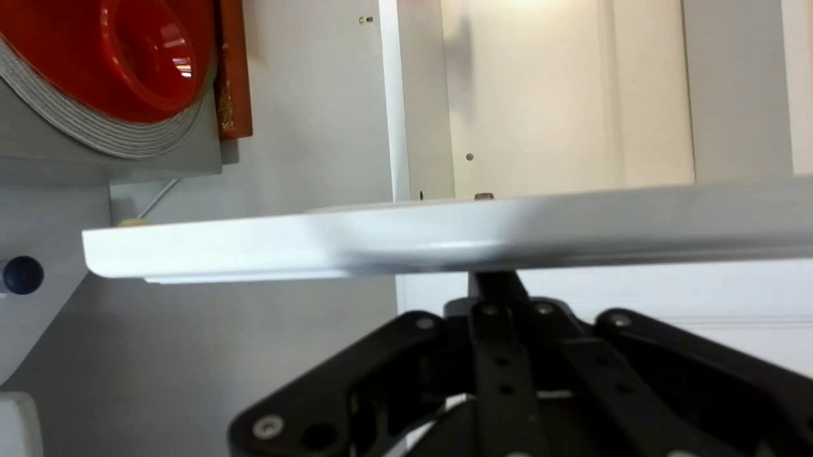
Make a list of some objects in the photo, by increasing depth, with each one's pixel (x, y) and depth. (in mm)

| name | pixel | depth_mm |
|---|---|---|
| gray round placemat | [103, 133] | 583 |
| red plastic bowl | [144, 43] | 625 |
| orange book | [232, 88] | 829 |

